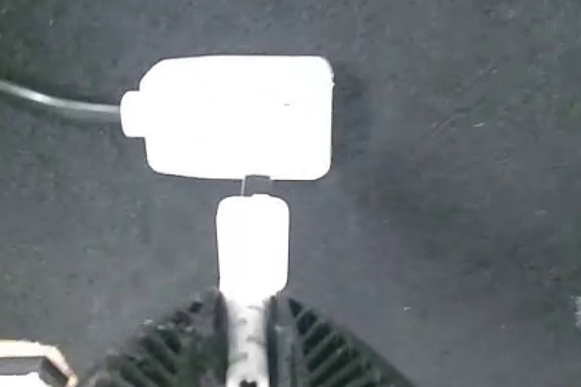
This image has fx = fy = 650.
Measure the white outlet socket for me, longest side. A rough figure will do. Approximately 58 mm
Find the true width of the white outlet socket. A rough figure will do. Approximately 32 mm
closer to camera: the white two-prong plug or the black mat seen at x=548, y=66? The white two-prong plug
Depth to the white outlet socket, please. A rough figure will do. Approximately 167 mm
